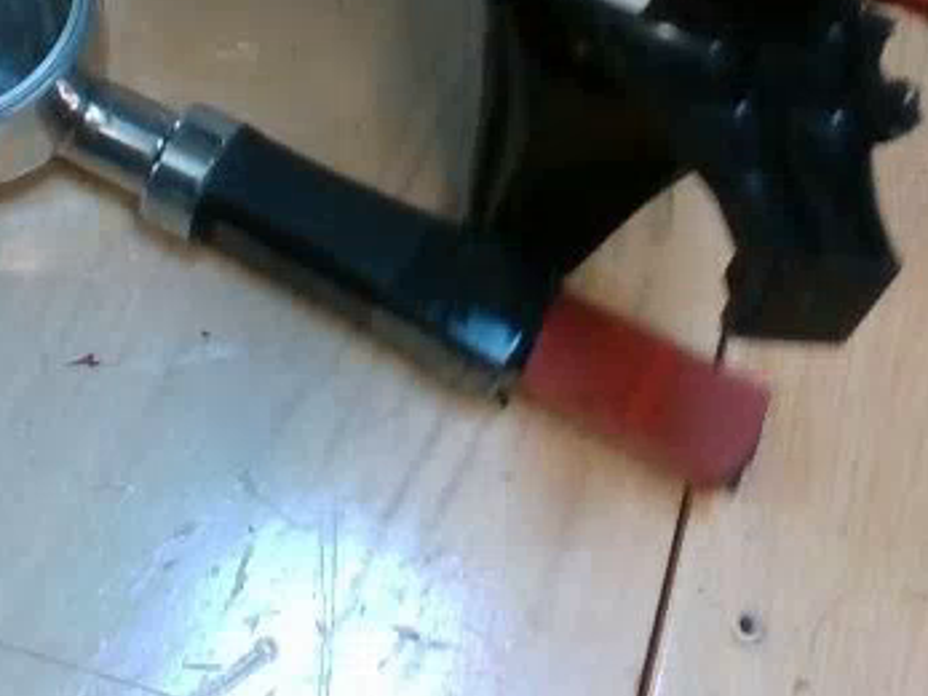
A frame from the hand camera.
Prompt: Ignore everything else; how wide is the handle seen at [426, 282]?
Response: 0.025 m

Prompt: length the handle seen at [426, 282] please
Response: 0.071 m

